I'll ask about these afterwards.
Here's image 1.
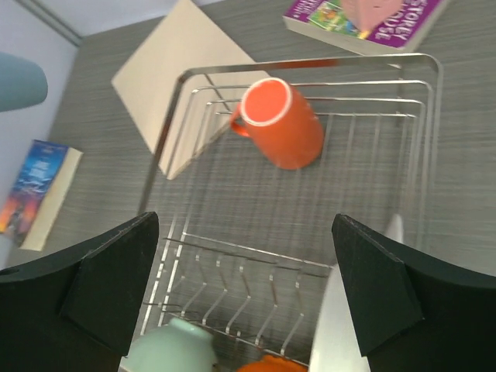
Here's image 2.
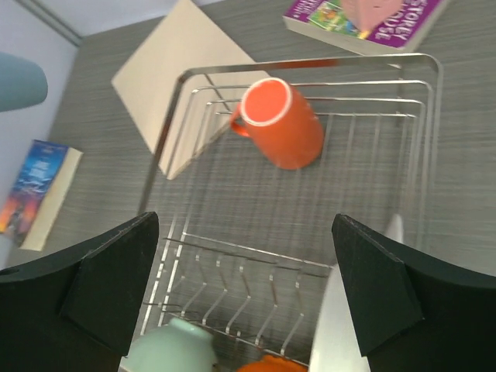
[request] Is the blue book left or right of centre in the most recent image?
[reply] left
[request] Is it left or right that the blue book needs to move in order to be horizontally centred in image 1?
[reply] right
